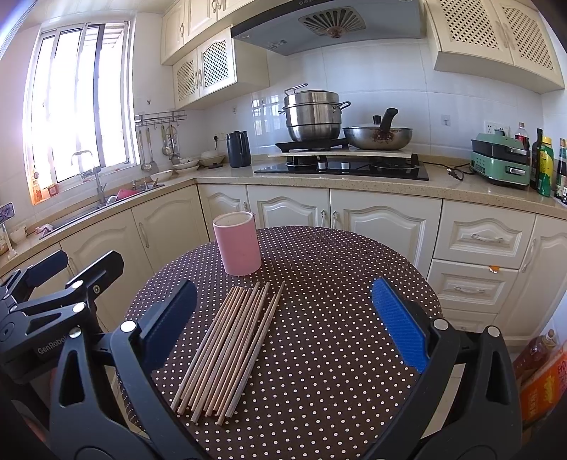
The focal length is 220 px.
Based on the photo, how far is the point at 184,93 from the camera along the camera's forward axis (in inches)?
55.74

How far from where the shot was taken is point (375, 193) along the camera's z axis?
703mm

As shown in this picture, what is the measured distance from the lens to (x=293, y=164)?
1118 mm

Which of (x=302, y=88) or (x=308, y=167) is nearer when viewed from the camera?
(x=308, y=167)

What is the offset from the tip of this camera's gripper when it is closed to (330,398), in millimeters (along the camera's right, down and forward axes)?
(50, 168, 50)

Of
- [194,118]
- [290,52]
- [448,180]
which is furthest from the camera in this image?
[194,118]

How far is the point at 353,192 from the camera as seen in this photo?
29.52 inches

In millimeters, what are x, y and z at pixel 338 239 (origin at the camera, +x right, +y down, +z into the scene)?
(134, 54, 538)

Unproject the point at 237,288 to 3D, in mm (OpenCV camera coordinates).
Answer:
(-90, 133, 389)

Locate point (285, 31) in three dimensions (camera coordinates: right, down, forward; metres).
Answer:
(0.000, -0.993, 0.846)

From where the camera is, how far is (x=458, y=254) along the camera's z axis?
0.593 meters

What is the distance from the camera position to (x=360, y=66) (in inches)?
39.78

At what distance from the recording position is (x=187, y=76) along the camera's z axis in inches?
52.63

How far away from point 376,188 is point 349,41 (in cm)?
101.3

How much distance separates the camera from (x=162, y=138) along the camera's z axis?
1500mm

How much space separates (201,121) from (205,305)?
1866mm

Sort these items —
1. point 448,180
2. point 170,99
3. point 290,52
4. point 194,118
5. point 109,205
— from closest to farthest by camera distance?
point 448,180 < point 109,205 < point 290,52 < point 170,99 < point 194,118

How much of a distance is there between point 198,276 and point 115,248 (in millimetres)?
769

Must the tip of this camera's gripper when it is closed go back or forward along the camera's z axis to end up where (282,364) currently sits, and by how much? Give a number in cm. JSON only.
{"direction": "forward", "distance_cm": 10.6}

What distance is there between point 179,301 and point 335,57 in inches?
57.71

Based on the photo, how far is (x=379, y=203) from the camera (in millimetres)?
711

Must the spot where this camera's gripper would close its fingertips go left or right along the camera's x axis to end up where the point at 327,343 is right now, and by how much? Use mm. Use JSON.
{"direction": "right", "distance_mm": 56}

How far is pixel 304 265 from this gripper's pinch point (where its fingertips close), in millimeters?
328

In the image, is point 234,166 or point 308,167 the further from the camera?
point 234,166

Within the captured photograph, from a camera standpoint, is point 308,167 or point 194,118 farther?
point 194,118

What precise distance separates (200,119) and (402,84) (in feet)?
5.456

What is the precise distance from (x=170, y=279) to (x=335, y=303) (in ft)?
1.168
